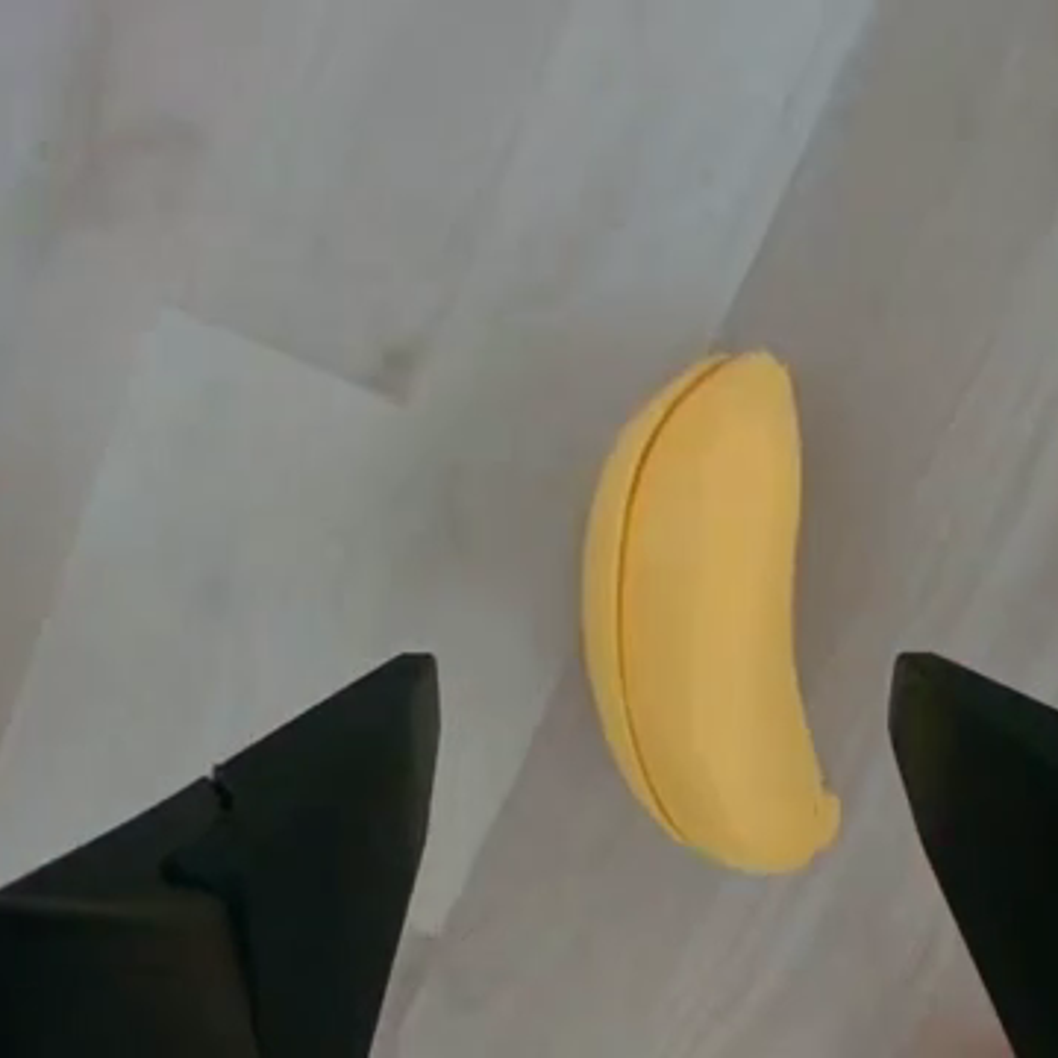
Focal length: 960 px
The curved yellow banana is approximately 34 mm in width.
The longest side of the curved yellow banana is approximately 82 mm.
